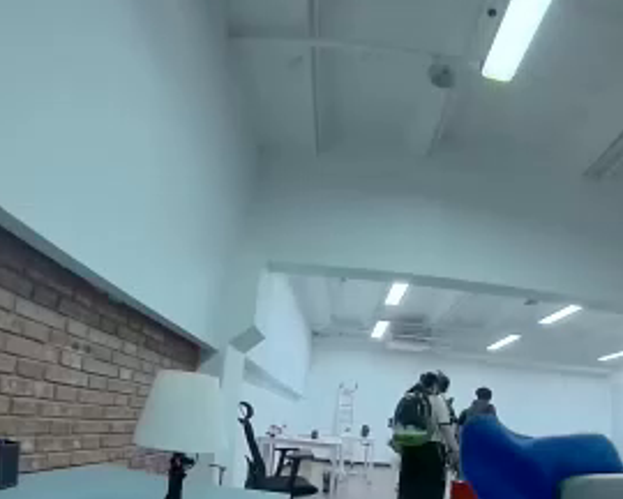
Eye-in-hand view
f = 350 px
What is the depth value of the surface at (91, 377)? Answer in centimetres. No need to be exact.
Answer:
The surface at (91, 377) sits about 123 centimetres away.
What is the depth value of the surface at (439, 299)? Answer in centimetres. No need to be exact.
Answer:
The surface at (439, 299) sits about 482 centimetres away.
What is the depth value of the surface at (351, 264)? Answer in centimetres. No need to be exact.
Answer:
The surface at (351, 264) sits about 261 centimetres away.
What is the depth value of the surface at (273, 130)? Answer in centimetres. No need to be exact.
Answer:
The surface at (273, 130) sits about 291 centimetres away.
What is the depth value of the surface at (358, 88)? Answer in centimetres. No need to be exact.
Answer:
The surface at (358, 88) sits about 262 centimetres away.
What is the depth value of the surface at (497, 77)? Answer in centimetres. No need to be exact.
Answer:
The surface at (497, 77) sits about 184 centimetres away.
